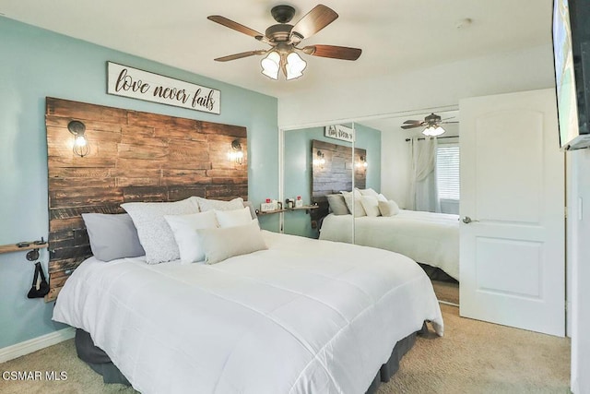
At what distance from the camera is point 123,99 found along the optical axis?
2.85m

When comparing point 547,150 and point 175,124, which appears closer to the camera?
point 547,150

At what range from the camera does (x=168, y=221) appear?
2.47m

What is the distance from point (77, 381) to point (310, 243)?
190 centimetres

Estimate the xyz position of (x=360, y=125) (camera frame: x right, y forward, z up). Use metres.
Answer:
(0.78, 3.74, 0.84)

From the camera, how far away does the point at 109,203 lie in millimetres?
2738

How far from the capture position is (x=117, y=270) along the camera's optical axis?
212 centimetres

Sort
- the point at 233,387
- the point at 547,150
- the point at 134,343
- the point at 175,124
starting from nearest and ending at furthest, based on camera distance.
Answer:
the point at 233,387
the point at 134,343
the point at 547,150
the point at 175,124

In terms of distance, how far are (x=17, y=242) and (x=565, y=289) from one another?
420cm

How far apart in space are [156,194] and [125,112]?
781mm

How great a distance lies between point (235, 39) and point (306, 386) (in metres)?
2.47

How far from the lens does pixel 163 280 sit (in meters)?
1.89

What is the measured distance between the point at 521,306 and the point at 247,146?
126 inches

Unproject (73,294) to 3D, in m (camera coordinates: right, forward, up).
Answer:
(-1.58, 2.26, -0.70)

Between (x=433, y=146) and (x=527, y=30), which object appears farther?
(x=433, y=146)

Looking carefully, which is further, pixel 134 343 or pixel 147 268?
pixel 147 268

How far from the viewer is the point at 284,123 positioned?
4.27 metres

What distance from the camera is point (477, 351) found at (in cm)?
231

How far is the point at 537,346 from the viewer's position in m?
2.38

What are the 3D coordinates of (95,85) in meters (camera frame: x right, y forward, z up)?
(-1.68, 2.67, 0.94)

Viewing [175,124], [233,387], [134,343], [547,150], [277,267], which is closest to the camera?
[233,387]

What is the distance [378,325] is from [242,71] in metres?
2.75

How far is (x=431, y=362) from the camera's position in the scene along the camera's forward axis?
2.17 metres
